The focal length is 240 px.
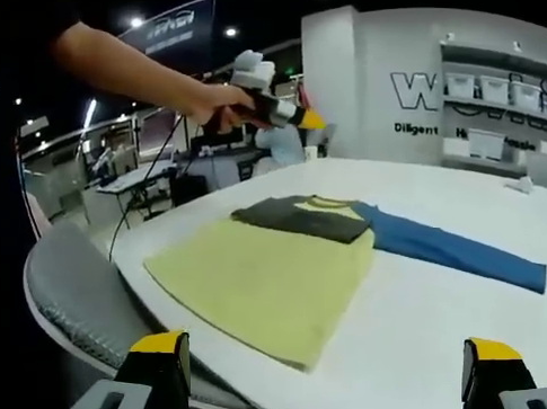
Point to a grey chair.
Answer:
(77,286)

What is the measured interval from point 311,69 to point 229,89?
2.773m

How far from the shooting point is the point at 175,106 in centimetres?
33.7

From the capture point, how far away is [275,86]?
3840 millimetres

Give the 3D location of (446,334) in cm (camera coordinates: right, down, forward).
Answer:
(16.9, 13.0, 16.7)

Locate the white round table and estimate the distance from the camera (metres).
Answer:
[443,343], 0.158 metres

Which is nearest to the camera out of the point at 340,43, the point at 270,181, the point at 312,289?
the point at 312,289

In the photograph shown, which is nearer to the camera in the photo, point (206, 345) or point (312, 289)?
point (206, 345)

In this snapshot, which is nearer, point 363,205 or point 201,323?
point 201,323

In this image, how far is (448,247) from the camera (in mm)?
306

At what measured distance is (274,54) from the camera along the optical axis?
11.839 ft

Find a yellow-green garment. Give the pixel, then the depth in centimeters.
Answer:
(274,275), 32.9 centimeters

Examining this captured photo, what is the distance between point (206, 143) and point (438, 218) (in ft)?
9.670

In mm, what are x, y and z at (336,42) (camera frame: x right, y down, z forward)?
(629, -1973, 2313)

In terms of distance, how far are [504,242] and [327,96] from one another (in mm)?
2700

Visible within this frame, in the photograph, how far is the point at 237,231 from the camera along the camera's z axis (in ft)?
1.626

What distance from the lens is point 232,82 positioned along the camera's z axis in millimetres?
361

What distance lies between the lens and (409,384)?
131 mm

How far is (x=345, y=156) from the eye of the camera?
105.92 inches

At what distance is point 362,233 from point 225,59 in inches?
195.87
